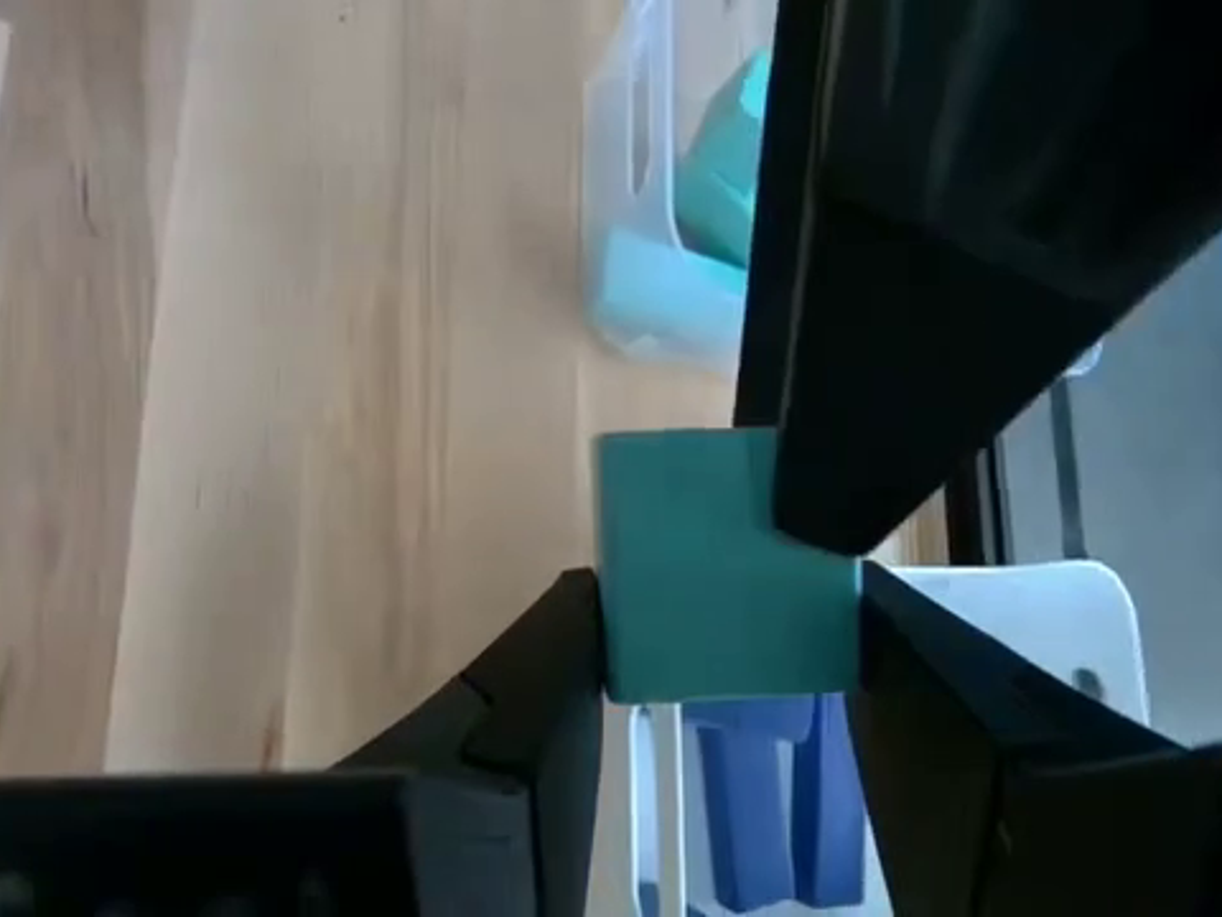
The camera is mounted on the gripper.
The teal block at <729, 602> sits 9.1 centimeters from the camera.
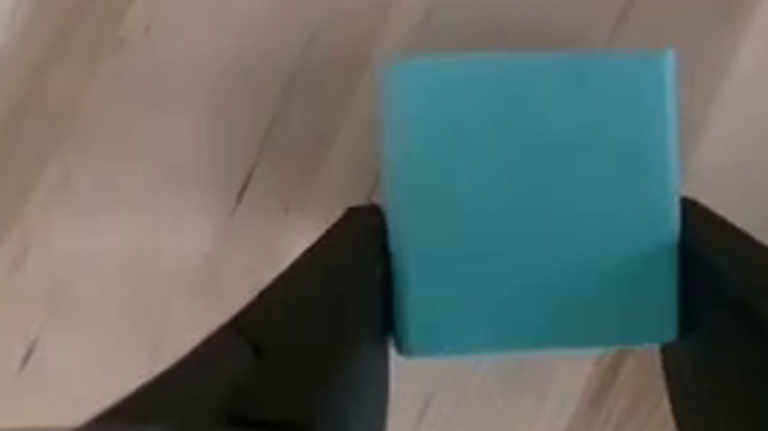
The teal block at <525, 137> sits 9.3 centimeters from the camera.
